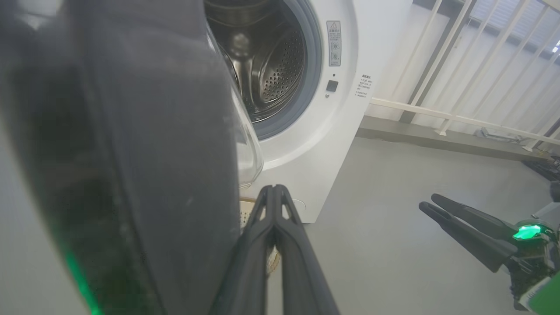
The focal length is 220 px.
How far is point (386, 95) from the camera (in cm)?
140.8
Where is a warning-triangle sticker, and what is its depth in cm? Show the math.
Pixel: (334, 42)
Edge pixels: (333, 20), (336, 66)
Apparent span = √((336 − 333)² + (66 − 20)²) = 46 px
True span ≈ 8.2 cm
Depth = focal length × true span ÷ apparent span = 220 × 8.2 ÷ 46 = 39.2 cm
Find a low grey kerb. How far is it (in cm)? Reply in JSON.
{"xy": [437, 141], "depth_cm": 136.9}
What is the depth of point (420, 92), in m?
1.35
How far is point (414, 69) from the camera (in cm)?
131.4
